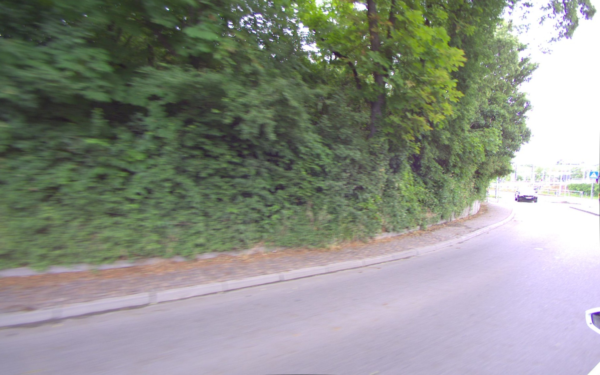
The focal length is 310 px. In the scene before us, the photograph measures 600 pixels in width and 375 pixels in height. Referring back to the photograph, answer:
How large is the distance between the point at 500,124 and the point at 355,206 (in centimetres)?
1460

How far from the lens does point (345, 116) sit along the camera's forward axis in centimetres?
777

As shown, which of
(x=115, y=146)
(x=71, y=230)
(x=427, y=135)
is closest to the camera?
(x=71, y=230)

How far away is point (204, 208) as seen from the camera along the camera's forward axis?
6022 millimetres

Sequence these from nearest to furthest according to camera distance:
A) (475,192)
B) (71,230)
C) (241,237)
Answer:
(71,230), (241,237), (475,192)

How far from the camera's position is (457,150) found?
473 inches

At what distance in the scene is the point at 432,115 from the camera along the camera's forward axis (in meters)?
8.17

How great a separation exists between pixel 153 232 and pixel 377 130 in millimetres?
6184

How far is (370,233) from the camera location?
26.6ft

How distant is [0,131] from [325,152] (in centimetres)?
653

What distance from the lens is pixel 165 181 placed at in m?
5.39

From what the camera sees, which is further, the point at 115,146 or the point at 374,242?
the point at 374,242

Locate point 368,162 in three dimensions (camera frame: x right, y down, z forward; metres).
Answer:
(1.81, -0.71, 8.43)

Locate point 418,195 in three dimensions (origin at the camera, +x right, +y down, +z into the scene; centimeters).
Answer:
(397, 18, 1048)

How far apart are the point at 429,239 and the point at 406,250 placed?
155 cm

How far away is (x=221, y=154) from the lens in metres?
6.03

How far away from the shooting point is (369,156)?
8585mm

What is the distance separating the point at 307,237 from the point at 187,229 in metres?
2.58

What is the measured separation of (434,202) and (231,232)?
9054 millimetres

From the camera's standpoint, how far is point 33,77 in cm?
400

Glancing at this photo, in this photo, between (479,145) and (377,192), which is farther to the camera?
(479,145)

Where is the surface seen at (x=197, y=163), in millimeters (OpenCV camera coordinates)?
(-1997, -472, 5831)

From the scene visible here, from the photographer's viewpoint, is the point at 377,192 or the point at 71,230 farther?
the point at 377,192
